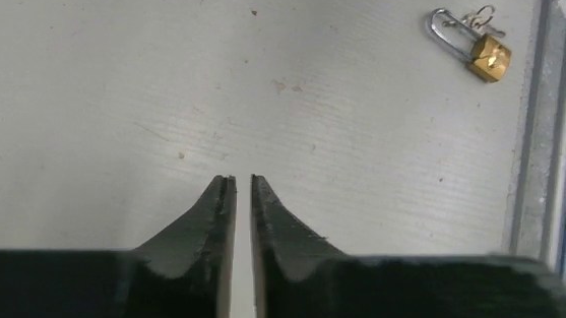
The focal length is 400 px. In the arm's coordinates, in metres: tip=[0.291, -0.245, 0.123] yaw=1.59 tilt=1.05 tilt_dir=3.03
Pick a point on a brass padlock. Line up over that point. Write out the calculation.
Brass padlock: at (488, 59)
Spot straight below the gripper: (206, 191)
Gap right in the picture ≈ 0.215 m
Gap up in the picture ≈ 0.103 m
Picture right, in the arm's axes = (cos(yaw), sin(yaw)) = (cos(1.59), sin(1.59)) = (-0.019, 1.000)
Picture up, in the arm's axes = (-sin(yaw), cos(yaw)) = (-1.000, -0.019)
Move = gap right * picture right + gap up * picture up = 0.215 * (-0.019, 1.000) + 0.103 * (-1.000, -0.019) = (-0.107, 0.213) m
Goal = tip + move = (0.291, -0.245) + (-0.107, 0.213) = (0.184, -0.032) m
Length of the move = sqrt((-0.107)^2 + 0.213^2) = 0.238 m
Lined up before the move (within 0.02 m)? 0.238 >= 0.02, so no
